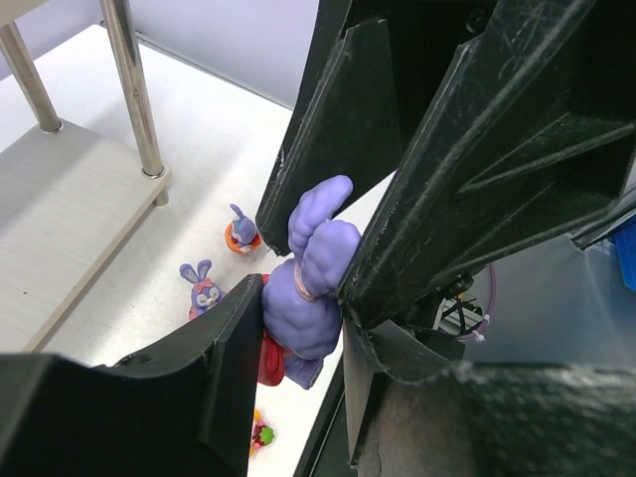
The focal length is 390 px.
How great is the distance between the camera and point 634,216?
651mm

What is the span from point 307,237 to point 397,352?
42 mm

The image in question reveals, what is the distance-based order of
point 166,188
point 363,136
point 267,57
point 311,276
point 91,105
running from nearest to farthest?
point 311,276 < point 363,136 < point 166,188 < point 91,105 < point 267,57

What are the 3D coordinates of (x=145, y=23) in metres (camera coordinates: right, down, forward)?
(-0.357, -0.460, 0.809)

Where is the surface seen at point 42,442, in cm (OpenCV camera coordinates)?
(-2.2, 1.6, 3.1)

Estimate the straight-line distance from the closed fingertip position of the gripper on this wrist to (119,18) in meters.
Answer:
0.344

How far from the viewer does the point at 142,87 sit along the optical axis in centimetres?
41.8

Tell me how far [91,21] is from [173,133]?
35.9cm

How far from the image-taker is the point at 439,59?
0.127m

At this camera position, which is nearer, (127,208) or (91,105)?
(127,208)

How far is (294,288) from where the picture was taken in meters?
0.118

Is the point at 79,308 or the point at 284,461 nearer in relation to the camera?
the point at 284,461

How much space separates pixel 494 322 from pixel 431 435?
0.625 m

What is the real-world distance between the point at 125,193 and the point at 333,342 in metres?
0.497

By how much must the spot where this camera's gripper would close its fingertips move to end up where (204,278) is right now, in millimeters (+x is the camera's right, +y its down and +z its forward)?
(-131, 27, 327)

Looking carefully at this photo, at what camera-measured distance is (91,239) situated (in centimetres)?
46.3

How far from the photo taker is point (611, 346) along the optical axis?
1.992 ft

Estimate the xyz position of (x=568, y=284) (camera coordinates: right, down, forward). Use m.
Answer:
(0.429, 0.071, 0.656)

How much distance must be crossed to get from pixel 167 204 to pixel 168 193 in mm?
21

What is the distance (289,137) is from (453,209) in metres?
0.054

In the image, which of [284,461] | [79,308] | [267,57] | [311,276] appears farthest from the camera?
[267,57]

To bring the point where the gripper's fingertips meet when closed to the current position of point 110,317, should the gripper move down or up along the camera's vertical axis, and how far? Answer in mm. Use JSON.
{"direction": "down", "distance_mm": 76}

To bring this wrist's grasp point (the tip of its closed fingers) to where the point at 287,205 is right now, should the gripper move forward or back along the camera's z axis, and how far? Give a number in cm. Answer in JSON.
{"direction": "back", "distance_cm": 3.1}

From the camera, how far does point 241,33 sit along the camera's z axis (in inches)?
28.87

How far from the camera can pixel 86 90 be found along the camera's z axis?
26.55 inches

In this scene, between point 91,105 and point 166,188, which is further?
point 91,105

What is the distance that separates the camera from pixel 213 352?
0.080m
